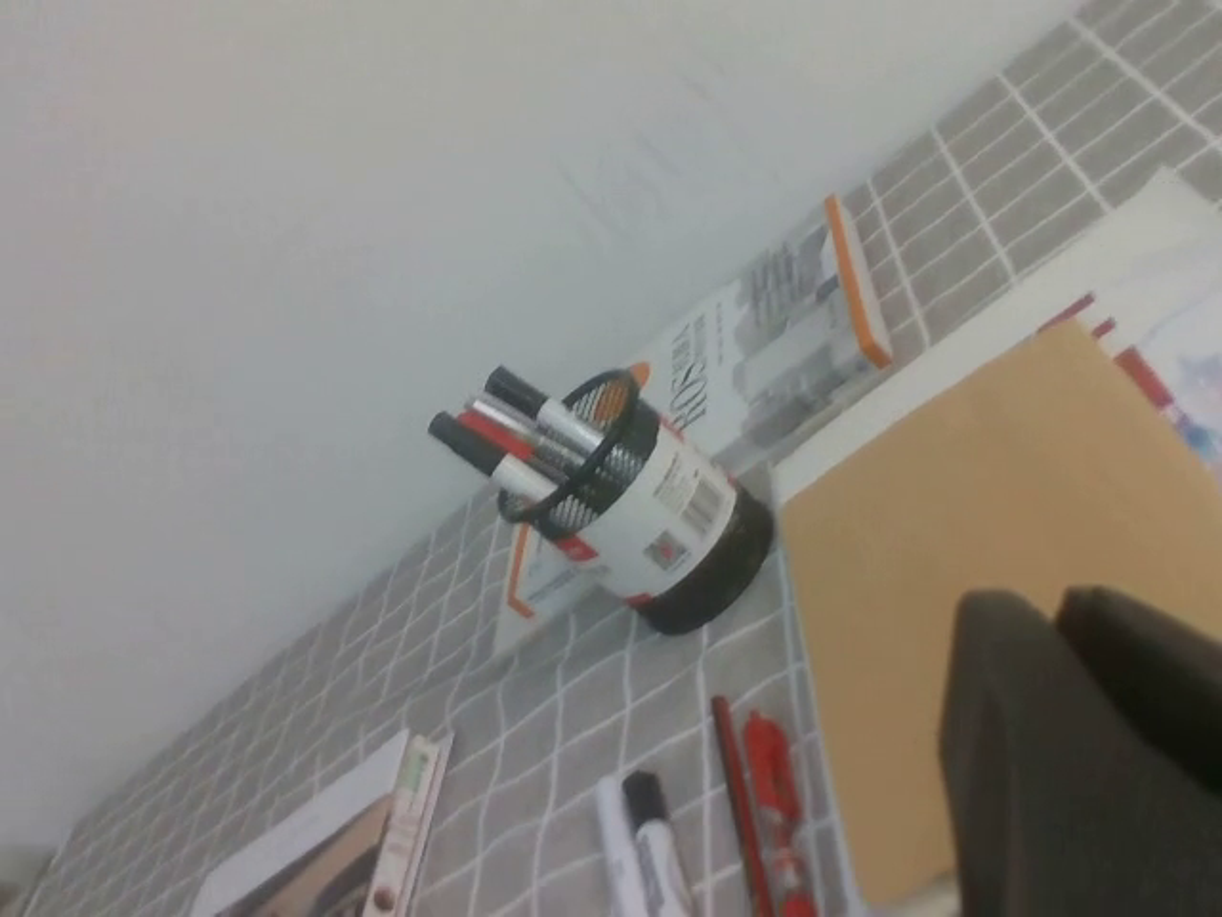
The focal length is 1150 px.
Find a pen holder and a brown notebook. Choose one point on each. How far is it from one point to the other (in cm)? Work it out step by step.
Pen holder: at (673, 535), depth ≈ 52.5 cm
Brown notebook: at (1037, 482), depth ≈ 39.9 cm
Offset in the image plane ≈ 11.9 cm
Depth offset = 52.5 - 39.9 = 12.6 cm
Distance = √(offset in the image plane² + depth offset²) = √(11.9² + 12.6²) = 17.3 cm
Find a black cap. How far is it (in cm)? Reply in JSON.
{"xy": [642, 791], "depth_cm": 46.7}
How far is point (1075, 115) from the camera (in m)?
0.619
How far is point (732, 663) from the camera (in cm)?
49.9
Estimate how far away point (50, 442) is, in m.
0.902
